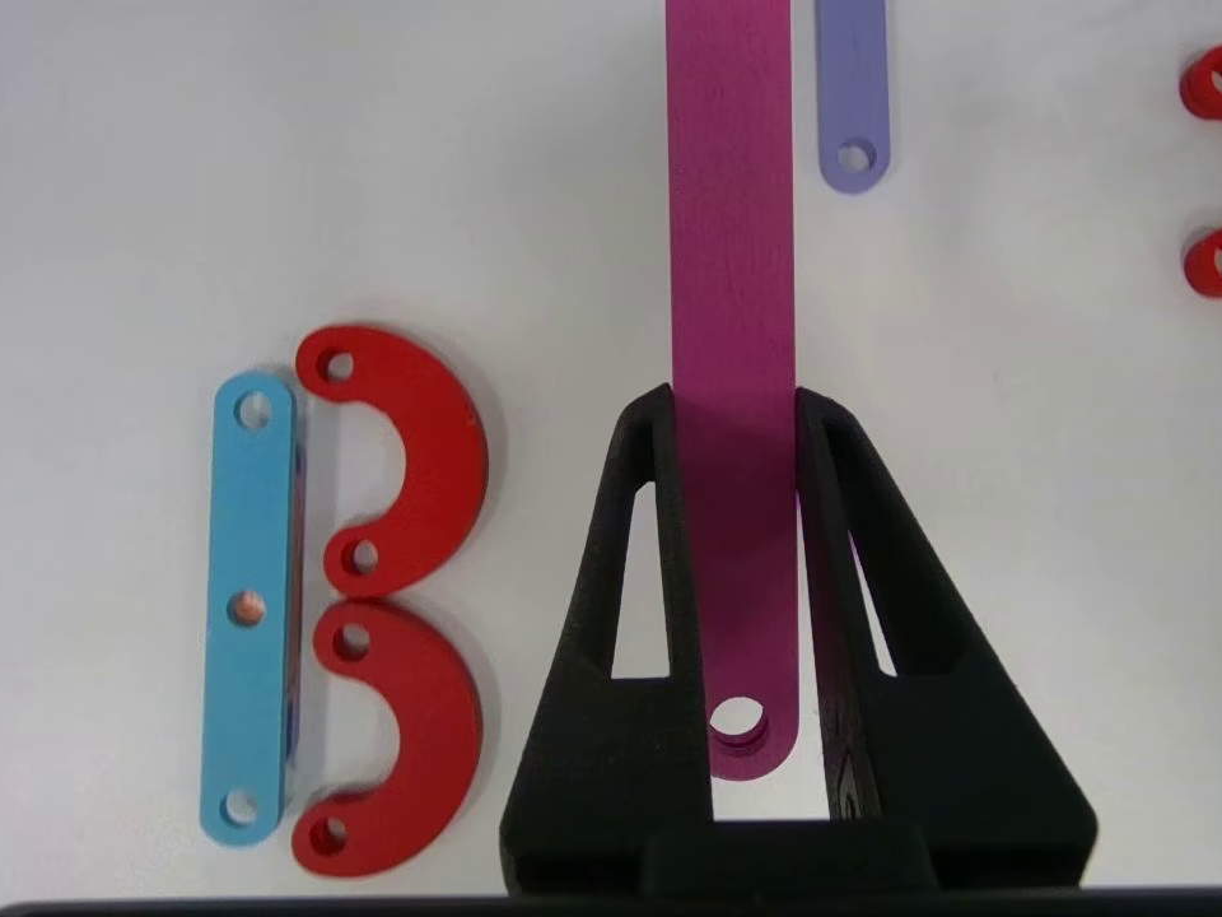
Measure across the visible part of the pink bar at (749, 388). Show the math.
Real size ~ 1.8 cm
Edge pixels: (675, 390), (794, 388)
Apparent size = sqrt((794 - 675)**2 + (390 - 388)**2) = 119 px
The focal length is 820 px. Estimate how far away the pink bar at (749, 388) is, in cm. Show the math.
Depth = focal length * real size / apparent size = 820 * 1.8 / 119 = 12.4 cm
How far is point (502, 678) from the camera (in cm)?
22.2
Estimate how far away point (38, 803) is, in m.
0.219
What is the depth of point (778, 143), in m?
0.118
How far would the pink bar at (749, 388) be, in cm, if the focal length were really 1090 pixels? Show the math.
Depth = focal length * real size / apparent size = 1090 * 1.8 / 119 = 16.5 cm
